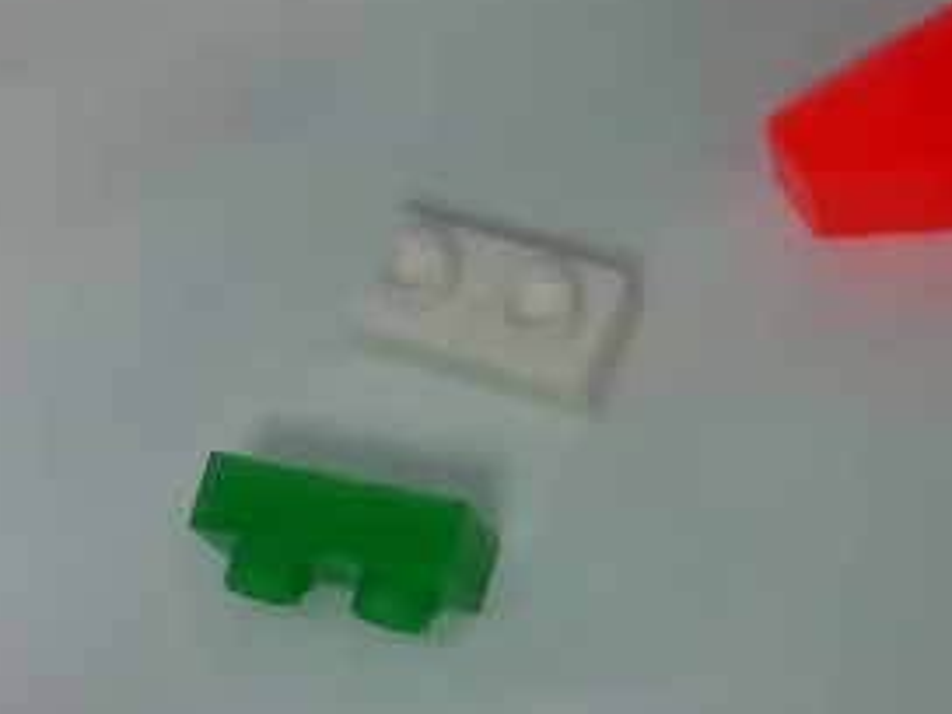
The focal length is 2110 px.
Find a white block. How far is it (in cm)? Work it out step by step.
Position in the image: (495, 299)
Edges: (375, 267), (623, 343)
Apparent span = sqrt((623 - 375)^2 + (343 - 267)^2) = 259 px
Real span: about 3.1 cm
Distance = focal length * real span / apparent span = 2110 * 3.1 / 259 = 25.3 cm
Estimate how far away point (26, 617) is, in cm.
24.9
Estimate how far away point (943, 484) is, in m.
0.24
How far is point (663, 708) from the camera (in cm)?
23.3
